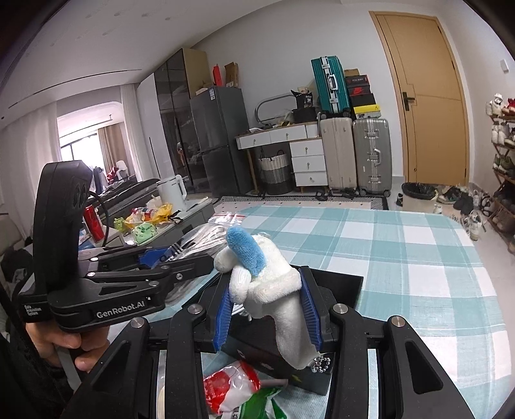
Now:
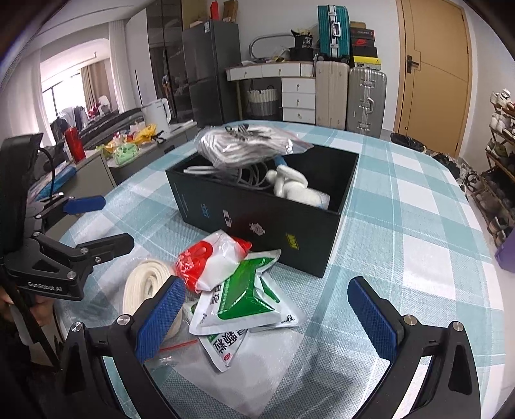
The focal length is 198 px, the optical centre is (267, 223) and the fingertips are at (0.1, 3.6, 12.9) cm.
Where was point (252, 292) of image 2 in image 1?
[263, 417]
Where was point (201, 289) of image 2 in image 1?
[222, 410]
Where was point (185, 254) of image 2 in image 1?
[208, 382]
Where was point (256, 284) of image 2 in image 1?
[267, 408]
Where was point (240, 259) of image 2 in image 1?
[253, 392]
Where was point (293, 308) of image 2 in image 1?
out of view
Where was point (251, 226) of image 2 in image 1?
[262, 364]
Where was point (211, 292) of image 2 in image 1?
[231, 411]
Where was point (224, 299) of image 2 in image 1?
[241, 418]
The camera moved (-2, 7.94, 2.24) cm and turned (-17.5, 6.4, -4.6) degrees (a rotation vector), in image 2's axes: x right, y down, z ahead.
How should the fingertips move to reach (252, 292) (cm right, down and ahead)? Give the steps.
Same point in image 1: (263, 417)
Lens distortion: too large to triangulate
Depth ≈ 12.7 cm
Right of the camera ≈ -1.0 cm
Down from the camera ≈ 4.6 cm
From the fingertips = (right, down, depth) - fingertips = (-1.0, 4.6, 12.7) - (0.1, 3.6, 12.9) = (-1.1, 1.0, -0.2) cm
Between the fingers? yes
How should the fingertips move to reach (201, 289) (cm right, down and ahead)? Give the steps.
Same point in image 1: (222, 410)
Lens distortion: too large to triangulate
Depth ≈ 13.7 cm
Right of the camera ≈ -4.9 cm
Down from the camera ≈ 5.0 cm
From the fingertips = (right, down, depth) - fingertips = (-4.9, 5.0, 13.7) - (0.1, 3.6, 12.9) = (-5.0, 1.4, 0.8) cm
Between the fingers? no
